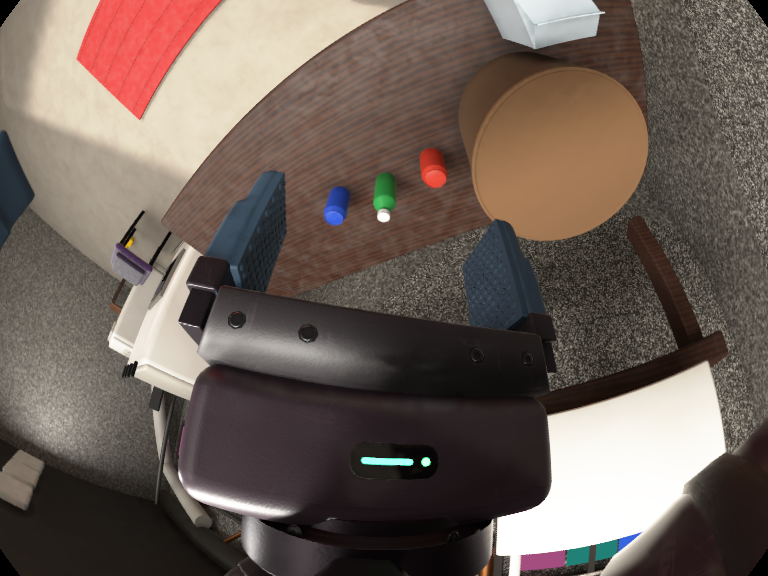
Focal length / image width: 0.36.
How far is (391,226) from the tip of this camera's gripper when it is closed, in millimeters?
759

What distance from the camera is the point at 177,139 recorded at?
4.499 ft

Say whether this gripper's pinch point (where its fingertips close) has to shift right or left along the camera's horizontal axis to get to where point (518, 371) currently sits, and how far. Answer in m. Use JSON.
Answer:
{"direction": "right", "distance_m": 0.036}

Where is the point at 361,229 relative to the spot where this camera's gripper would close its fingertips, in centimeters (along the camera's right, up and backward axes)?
(-7.3, 15.8, -75.6)

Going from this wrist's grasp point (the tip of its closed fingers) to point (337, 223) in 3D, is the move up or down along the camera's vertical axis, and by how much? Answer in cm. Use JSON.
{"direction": "up", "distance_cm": 14.0}

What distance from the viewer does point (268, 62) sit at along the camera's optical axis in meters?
1.061

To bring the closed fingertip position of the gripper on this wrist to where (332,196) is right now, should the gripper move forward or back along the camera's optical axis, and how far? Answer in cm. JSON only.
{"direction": "forward", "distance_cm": 58.3}

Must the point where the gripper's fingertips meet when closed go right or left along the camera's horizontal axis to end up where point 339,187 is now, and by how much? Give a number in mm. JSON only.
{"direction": "left", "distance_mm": 124}

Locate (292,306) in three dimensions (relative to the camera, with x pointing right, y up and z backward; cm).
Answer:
(-2.2, -0.4, -6.5)

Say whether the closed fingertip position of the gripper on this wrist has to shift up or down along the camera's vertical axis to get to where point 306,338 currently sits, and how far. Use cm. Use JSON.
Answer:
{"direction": "down", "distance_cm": 4.2}

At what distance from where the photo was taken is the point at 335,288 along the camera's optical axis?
2576mm

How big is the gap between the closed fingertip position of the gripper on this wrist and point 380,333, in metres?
0.074

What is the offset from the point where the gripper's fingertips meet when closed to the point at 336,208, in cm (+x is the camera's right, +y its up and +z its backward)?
(-12.2, 17.1, -55.6)

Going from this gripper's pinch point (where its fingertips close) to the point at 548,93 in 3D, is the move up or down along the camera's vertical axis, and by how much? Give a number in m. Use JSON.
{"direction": "up", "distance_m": 0.261}

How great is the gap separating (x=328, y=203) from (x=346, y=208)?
50 mm

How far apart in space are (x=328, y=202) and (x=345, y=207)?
48 mm

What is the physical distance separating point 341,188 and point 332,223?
0.105 meters

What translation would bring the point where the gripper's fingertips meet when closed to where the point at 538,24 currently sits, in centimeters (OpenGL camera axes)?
(21.5, 33.8, -9.4)

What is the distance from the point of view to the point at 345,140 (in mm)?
628

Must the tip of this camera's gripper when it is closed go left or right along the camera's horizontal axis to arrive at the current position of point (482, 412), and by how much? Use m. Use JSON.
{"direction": "right", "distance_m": 0.023}
